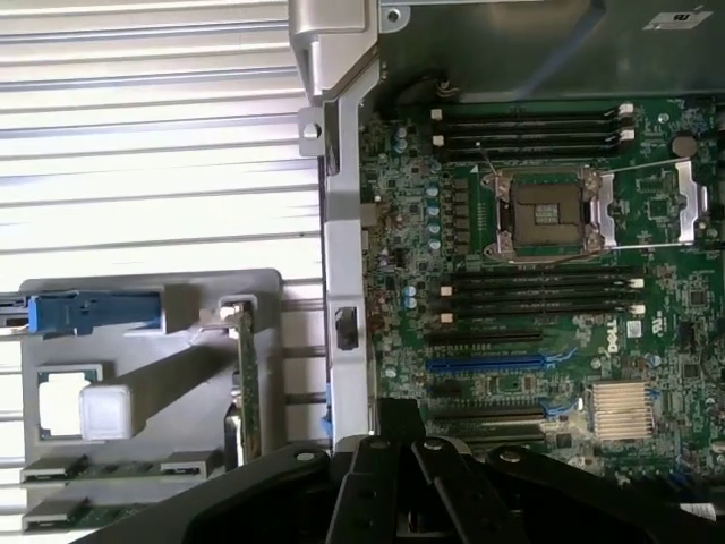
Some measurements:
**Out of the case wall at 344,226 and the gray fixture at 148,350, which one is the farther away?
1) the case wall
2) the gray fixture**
2

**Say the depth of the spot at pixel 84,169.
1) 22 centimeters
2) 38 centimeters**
2

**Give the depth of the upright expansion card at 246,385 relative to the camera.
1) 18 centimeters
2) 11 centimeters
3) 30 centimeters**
3

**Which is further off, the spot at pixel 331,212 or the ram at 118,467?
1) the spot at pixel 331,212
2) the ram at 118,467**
2

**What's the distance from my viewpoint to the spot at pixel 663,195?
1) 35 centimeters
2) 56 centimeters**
1

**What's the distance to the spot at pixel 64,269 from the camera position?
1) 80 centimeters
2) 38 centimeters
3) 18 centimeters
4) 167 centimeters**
2

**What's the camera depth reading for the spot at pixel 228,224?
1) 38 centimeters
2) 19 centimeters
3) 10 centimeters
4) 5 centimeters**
1

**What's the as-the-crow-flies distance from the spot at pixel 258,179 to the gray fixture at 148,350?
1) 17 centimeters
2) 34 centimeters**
1

